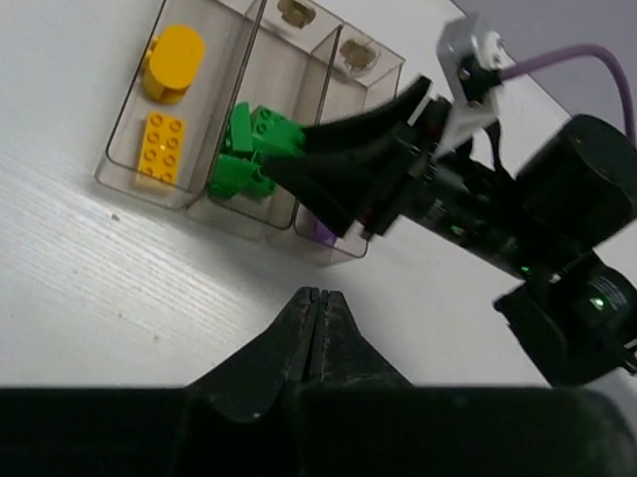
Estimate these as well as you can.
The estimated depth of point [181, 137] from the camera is 46.5 cm.
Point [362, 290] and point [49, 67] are 34.9 cm apart.
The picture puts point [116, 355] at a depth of 42.7 cm.
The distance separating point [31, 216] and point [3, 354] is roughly 10.4 cm.
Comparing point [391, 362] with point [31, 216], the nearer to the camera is point [31, 216].
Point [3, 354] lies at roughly 38.9 cm from the camera.
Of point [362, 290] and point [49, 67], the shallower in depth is point [49, 67].
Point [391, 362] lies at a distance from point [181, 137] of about 30.5 cm.
